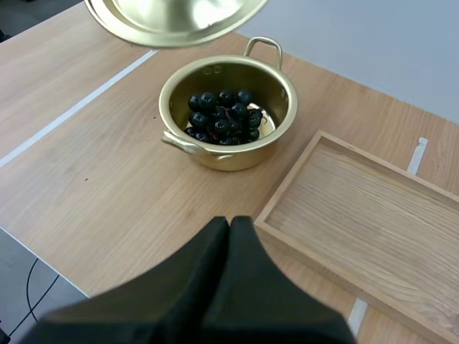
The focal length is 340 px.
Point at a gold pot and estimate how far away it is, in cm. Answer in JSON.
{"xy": [212, 74], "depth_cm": 44.7}
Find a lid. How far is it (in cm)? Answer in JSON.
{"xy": [158, 3], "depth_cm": 25.1}
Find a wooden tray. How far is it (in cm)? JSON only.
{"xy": [436, 261], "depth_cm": 35.4}
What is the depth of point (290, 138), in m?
0.460
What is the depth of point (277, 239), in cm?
34.6
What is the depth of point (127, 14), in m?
0.253
